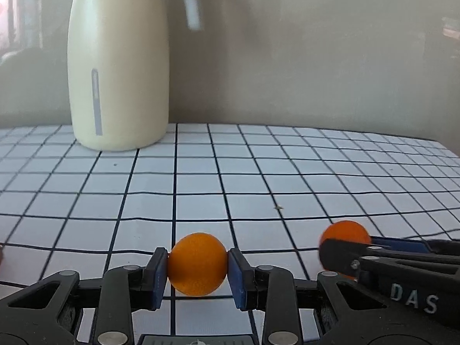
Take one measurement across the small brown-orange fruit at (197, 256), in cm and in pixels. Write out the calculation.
Real span ≈ 3.2 cm
Edge pixels: (197, 232), (197, 296)
Span in pixels = 296 − 232 = 64 px
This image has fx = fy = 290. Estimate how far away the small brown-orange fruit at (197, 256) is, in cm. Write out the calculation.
Distance = focal length × real span / span in pixels = 290 × 3.2 / 64 = 14.5 cm
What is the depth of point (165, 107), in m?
0.37
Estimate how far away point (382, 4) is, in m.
0.38
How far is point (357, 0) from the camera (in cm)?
37.7
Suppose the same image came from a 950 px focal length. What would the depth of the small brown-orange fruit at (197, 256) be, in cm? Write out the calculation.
Distance = focal length × real span / span in pixels = 950 × 3.2 / 64 = 47.5 cm
